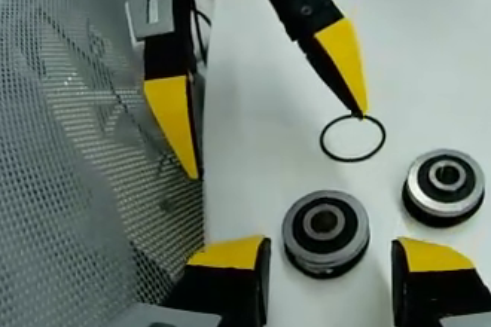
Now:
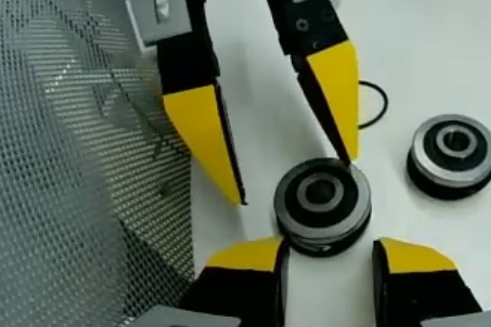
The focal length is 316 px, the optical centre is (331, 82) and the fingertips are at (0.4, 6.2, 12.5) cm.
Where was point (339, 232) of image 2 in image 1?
[341, 257]
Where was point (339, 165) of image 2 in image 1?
[340, 197]
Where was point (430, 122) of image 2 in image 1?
[424, 157]
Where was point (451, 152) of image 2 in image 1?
[442, 185]
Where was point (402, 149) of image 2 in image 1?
[398, 181]
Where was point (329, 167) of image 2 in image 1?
[331, 199]
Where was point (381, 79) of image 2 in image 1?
[379, 113]
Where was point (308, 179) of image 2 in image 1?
[313, 210]
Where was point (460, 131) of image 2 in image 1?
[451, 165]
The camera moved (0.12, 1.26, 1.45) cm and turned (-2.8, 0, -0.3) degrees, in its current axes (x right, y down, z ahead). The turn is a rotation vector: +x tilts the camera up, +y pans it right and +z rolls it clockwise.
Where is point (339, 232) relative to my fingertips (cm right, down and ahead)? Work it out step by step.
Match in image 1: (341, 257)
Lens distortion: too large to triangulate
Depth by eye ~ 11.5 cm
Right of the camera ~ 0.3 cm
Down from the camera ~ 5.9 cm
From the fingertips = (right, down, depth) - fingertips = (0.3, 5.9, 11.5) - (0.4, 6.2, 12.5) = (-0.1, -0.3, -1.0) cm
Between the fingers? yes
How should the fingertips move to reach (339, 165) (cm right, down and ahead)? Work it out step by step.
Match in image 1: (340, 197)
Lens distortion: too large to triangulate
Depth by eye ~ 13.6 cm
Right of the camera = (x - centre x) * depth / focal length = (339 - 331) * 13.6 / 316 = 0.3 cm
Down from the camera = (y - centre y) * depth / focal length = (165 - 82) * 13.6 / 316 = 3.6 cm
From the fingertips = (right, down, depth) - fingertips = (0.3, 3.6, 13.6) - (0.4, 6.2, 12.5) = (-0.1, -2.6, 1.1) cm
Between the fingers? no
